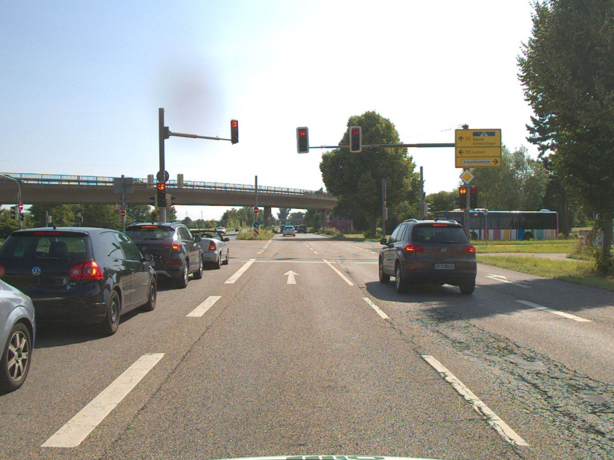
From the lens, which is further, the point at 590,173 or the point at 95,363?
the point at 590,173

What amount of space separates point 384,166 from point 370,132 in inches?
168

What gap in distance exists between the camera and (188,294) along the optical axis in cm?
1380

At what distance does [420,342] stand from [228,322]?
10.3 ft

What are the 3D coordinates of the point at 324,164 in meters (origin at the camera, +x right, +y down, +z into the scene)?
(2.04, -7.55, 75.01)

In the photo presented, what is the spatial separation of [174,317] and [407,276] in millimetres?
5770

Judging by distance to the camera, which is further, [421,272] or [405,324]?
[421,272]

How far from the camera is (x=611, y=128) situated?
1921cm

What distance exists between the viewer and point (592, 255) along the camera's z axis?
21479 mm

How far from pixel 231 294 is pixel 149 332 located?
5.01 m

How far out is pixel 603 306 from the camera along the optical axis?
487 inches

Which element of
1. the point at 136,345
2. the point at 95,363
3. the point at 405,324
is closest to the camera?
the point at 95,363

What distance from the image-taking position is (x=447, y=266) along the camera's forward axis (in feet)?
45.3

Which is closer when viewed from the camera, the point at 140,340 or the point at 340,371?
the point at 340,371

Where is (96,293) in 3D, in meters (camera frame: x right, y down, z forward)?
(-2.79, 0.79, 8.19)

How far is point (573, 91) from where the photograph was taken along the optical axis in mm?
18911

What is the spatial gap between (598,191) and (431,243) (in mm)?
10014

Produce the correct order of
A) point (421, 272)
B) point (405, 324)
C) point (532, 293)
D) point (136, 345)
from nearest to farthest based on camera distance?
point (136, 345) < point (405, 324) < point (421, 272) < point (532, 293)

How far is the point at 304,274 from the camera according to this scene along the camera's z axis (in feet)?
64.1

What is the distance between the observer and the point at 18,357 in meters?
5.81

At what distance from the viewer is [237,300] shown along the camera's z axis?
12.6 m

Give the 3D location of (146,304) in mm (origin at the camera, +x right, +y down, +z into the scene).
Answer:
(-2861, 1267, 11015)

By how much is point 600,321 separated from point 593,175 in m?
12.2
